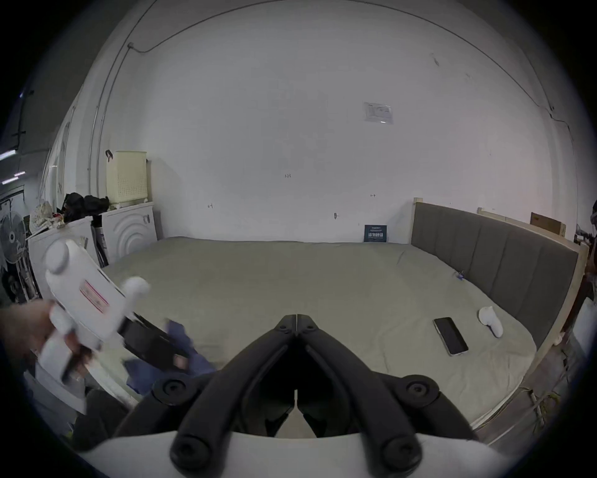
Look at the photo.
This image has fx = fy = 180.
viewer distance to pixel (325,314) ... 49.5 cm
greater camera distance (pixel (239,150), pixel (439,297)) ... pixel (239,150)
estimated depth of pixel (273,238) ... 130.4 cm
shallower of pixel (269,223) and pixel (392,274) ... pixel (392,274)
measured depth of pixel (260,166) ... 118.2 cm
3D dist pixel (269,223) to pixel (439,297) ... 111.9 cm
